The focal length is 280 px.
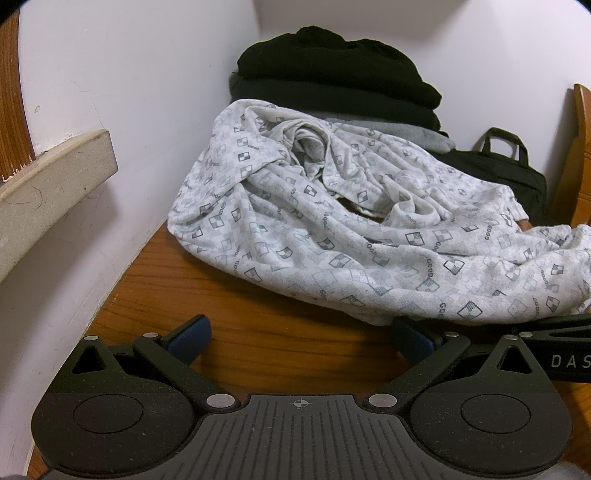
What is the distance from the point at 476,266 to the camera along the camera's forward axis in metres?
0.132

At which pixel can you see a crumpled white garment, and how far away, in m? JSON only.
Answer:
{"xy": [369, 228], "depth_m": 0.169}

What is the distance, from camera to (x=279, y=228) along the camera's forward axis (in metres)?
0.176

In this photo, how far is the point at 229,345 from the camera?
0.145 metres

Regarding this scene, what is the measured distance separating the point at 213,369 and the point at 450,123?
70.6 cm

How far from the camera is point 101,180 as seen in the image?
115mm

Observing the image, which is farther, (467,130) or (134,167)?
(467,130)

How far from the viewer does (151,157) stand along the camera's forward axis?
205 millimetres

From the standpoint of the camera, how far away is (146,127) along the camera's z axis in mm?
190

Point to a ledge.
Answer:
(54,178)

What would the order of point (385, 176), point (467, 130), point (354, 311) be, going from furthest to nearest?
point (467, 130)
point (385, 176)
point (354, 311)

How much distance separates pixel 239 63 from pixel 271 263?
334 millimetres

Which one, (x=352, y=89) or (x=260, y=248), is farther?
(x=352, y=89)

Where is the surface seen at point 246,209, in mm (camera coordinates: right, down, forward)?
(-38, -30, 184)

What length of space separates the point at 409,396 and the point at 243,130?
0.238m

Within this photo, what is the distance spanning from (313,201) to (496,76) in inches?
27.12

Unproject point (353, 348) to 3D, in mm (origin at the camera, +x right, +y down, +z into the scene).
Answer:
(28, 52, 142)

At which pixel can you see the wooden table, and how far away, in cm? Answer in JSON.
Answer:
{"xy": [258, 343], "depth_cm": 14.6}

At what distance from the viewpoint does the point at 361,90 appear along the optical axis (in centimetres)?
34.8

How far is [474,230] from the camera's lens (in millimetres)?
151
